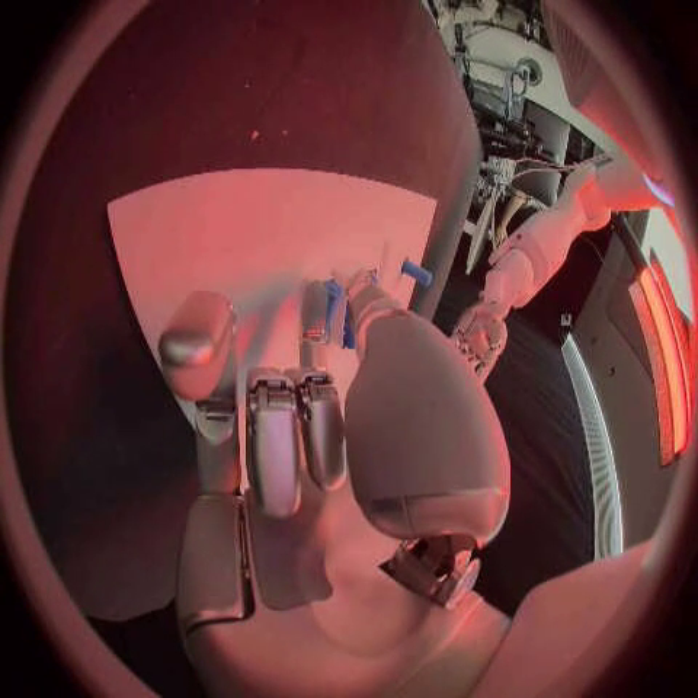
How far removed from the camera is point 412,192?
0.717ft

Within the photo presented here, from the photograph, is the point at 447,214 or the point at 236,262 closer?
the point at 236,262

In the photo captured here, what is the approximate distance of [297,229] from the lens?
0.414 ft

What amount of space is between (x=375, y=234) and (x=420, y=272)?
0.295ft

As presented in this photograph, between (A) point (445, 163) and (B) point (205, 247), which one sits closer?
(B) point (205, 247)

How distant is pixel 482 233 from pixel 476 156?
1.089 metres

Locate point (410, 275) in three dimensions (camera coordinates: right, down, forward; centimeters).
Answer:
(9.5, -8.3, 26.4)

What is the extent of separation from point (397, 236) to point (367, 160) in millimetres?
108

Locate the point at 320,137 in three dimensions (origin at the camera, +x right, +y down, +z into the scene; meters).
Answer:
(-0.016, -0.114, 0.103)

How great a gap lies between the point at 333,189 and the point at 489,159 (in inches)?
52.85

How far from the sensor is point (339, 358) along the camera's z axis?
248 millimetres

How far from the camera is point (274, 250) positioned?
0.392 feet

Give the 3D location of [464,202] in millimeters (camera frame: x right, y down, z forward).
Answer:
(351, -340, 452)

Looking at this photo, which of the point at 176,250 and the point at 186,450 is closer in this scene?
the point at 176,250

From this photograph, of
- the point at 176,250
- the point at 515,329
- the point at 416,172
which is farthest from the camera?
the point at 515,329

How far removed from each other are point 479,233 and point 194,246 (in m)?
1.681

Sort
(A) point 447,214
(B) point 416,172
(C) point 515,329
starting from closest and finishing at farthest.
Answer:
(B) point 416,172 → (A) point 447,214 → (C) point 515,329

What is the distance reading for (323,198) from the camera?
13.0 centimetres

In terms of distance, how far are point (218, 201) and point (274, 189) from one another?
0.114ft

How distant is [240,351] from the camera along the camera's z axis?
5.13 inches

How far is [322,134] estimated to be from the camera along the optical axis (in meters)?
0.103

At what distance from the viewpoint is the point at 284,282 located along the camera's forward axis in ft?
0.453

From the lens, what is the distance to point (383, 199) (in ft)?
0.598
